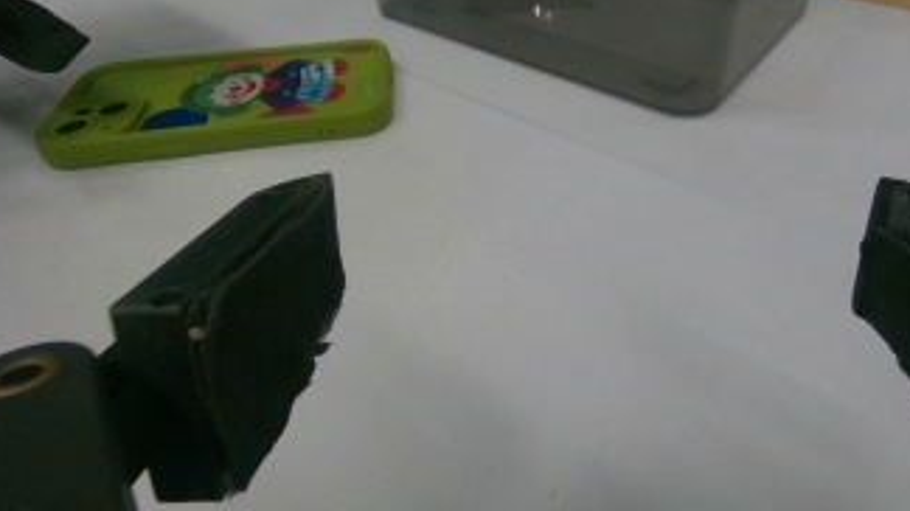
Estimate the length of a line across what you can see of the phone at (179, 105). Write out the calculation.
Actual size ≈ 15.1 cm
Endpoints: (47, 121), (390, 82)
Size in the image = sqrt((390 - 47)^2 + (121 - 82)^2) = 345 px
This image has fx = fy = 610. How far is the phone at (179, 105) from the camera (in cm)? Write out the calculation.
Distance from the camera = focal length * actual size / size in the image = 610 * 15.1 / 345 = 26.7 cm
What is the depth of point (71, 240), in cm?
22.9
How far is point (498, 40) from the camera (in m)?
0.327
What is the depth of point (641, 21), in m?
0.269
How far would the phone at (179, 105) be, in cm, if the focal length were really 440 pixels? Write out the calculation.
Distance from the camera = focal length * actual size / size in the image = 440 * 15.1 / 345 = 19.3 cm
